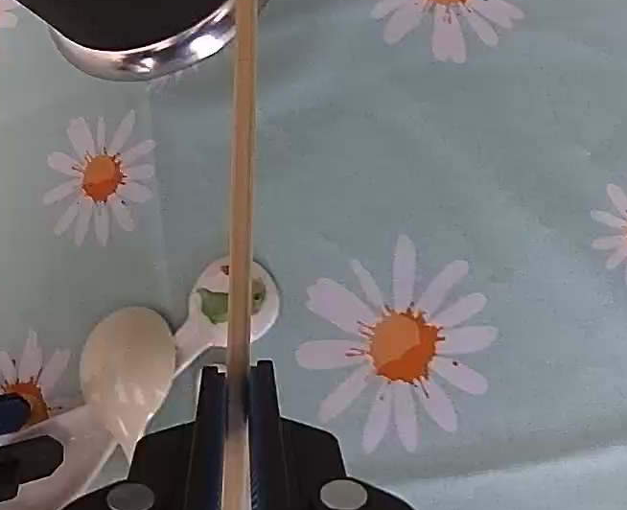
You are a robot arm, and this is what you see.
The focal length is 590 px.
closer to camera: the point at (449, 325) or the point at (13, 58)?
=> point at (449, 325)
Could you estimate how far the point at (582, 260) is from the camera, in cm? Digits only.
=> 18.1
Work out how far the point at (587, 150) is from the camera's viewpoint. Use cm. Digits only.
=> 18.4
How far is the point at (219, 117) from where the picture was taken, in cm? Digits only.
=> 21.6
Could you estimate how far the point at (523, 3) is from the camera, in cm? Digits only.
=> 19.4
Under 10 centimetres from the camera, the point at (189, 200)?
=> No
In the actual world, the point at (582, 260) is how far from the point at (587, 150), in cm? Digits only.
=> 3.7
